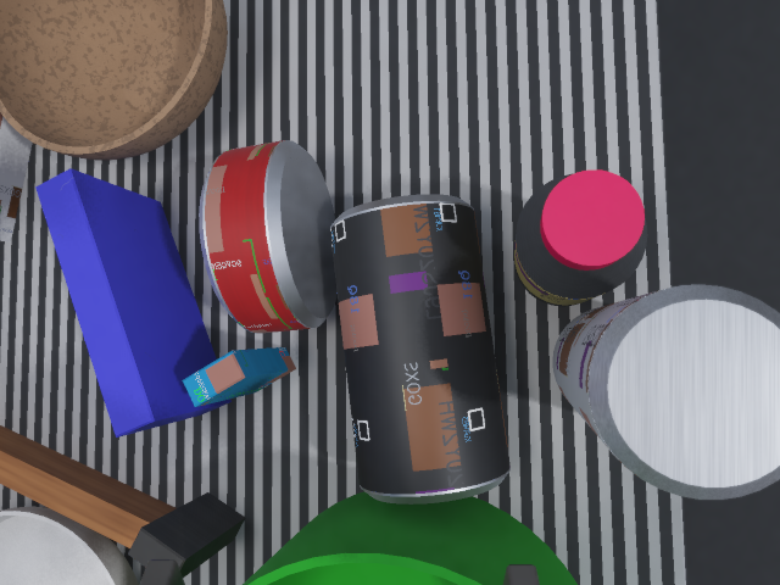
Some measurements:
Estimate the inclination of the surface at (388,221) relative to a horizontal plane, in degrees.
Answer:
0
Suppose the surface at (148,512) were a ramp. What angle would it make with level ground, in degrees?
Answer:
90
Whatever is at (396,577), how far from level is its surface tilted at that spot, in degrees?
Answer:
0
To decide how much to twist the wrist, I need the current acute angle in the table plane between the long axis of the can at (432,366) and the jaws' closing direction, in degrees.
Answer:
82
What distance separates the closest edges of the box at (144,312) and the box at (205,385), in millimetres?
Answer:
13
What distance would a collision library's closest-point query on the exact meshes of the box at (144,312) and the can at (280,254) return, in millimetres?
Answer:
43
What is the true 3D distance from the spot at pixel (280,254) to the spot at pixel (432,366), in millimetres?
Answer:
73
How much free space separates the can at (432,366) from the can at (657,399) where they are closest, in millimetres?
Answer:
25
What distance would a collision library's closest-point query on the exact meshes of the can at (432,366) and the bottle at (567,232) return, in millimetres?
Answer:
15
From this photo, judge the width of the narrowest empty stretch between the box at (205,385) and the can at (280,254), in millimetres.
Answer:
8
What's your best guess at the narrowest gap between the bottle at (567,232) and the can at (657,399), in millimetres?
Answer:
5
